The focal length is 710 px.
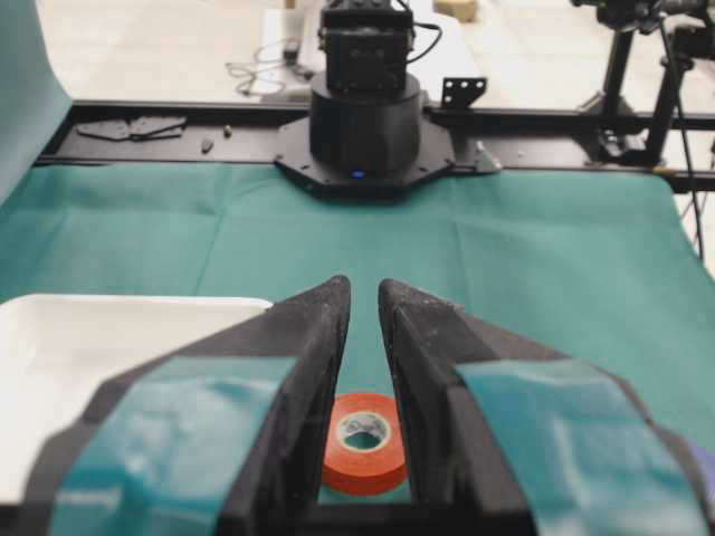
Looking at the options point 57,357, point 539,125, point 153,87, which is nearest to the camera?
point 57,357

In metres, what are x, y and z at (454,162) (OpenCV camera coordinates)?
(0.115, -0.106, 0.745)

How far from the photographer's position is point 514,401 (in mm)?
80

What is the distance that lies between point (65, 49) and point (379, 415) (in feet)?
6.43

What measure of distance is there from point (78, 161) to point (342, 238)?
32.7cm

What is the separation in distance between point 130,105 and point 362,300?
0.47 m

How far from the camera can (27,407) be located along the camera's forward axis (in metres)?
0.47

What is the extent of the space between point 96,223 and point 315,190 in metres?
0.21

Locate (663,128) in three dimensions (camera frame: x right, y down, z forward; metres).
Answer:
(0.334, -0.142, 0.744)

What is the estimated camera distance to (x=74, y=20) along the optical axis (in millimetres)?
2319

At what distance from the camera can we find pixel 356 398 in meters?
0.46

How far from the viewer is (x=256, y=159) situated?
783 mm

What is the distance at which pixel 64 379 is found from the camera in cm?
48.9

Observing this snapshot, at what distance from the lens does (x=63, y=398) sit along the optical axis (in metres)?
0.47

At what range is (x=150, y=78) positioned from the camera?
1.85 meters

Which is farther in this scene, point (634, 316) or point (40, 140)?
point (40, 140)

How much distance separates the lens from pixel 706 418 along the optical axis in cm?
46.4

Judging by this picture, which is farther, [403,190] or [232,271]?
[403,190]

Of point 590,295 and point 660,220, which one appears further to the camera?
point 660,220

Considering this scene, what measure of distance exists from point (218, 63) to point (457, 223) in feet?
4.76

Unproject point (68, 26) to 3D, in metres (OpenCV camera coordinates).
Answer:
(-0.879, -0.757, 2.253)

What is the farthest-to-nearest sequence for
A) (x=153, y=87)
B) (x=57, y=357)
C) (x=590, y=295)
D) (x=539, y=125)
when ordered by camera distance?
(x=153, y=87) > (x=539, y=125) > (x=590, y=295) > (x=57, y=357)

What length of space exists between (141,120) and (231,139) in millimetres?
124
